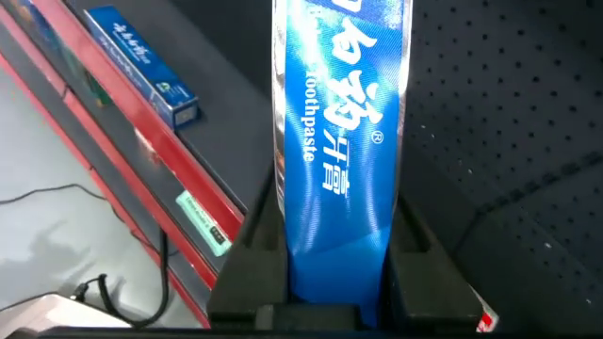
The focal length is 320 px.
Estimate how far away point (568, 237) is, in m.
0.421
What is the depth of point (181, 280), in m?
1.035
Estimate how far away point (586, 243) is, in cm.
41.1
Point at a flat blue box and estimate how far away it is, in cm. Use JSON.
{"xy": [140, 61], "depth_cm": 38.1}
